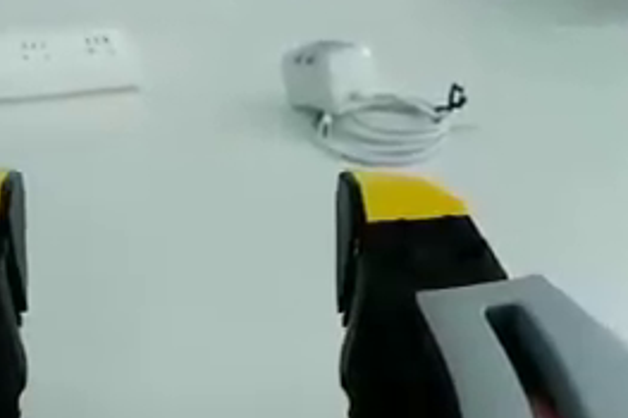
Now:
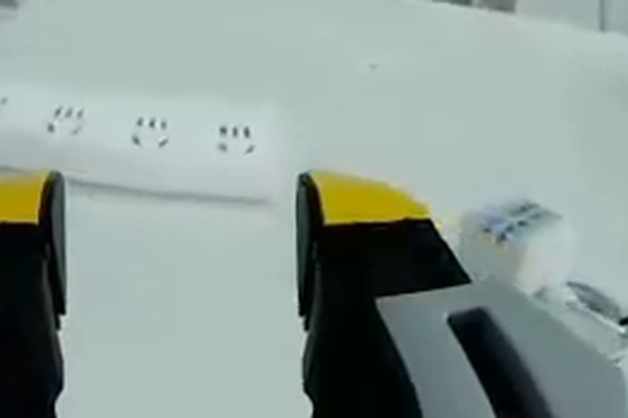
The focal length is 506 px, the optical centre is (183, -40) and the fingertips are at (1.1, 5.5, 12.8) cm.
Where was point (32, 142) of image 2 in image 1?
out of view
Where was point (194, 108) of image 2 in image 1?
[64, 32]
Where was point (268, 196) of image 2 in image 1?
[136, 83]
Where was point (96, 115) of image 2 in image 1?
out of view
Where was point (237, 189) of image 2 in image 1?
[110, 82]
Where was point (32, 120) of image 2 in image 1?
out of view
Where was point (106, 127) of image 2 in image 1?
[0, 55]
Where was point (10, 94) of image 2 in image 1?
out of view
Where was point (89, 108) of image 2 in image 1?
out of view
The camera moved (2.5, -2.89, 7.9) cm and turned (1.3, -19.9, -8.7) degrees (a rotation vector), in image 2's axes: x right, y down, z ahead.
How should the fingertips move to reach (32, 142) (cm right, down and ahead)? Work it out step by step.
Match in image 1: out of view, so can't triangulate
Estimated depth ~ 23.8 cm
Right of the camera ~ -7.7 cm
Down from the camera ~ 9.3 cm
From the fingertips = (right, down, depth) - fingertips = (-7.7, 9.3, 23.8) - (1.1, 5.5, 12.8) = (-8.8, 3.8, 11.0) cm
Between the fingers? no
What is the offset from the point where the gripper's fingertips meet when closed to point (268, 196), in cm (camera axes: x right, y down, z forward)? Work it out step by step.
Match in image 1: (136, 83)
Lens distortion: too large to triangulate
Estimated depth ~ 24.0 cm
Right of the camera ~ 4.4 cm
Down from the camera ~ 12.3 cm
From the fingertips = (right, down, depth) - fingertips = (4.4, 12.3, 24.0) - (1.1, 5.5, 12.8) = (3.3, 6.8, 11.2) cm
Between the fingers? no
